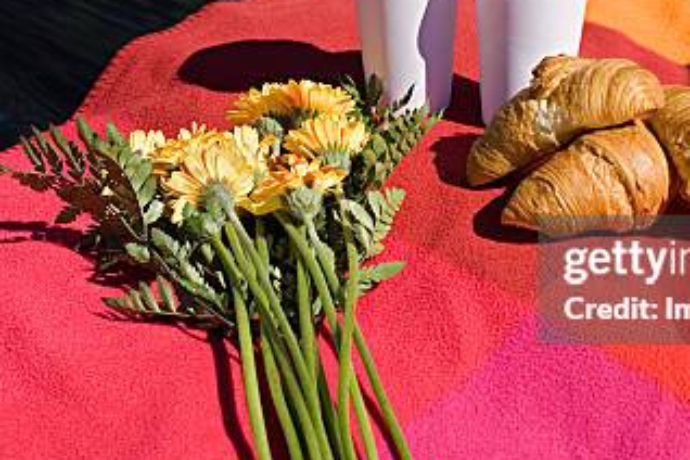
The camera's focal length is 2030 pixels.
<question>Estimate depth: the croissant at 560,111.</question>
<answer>1312 millimetres</answer>
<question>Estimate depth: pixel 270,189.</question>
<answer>1239 millimetres</answer>
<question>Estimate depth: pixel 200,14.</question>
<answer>1633 millimetres</answer>
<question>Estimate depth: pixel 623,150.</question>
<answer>1293 millimetres</answer>
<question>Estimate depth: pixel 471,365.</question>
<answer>1237 millimetres</answer>
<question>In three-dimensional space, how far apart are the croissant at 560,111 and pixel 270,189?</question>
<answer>203 millimetres</answer>
